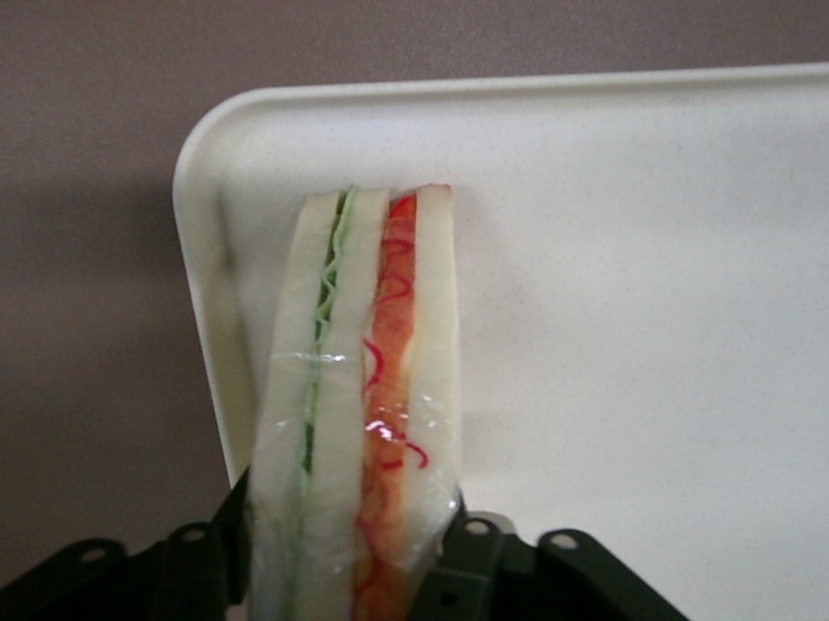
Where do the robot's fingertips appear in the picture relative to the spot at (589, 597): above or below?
above
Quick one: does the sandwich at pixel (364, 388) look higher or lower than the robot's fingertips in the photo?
higher
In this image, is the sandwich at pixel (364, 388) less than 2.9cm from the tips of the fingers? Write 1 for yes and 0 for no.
0
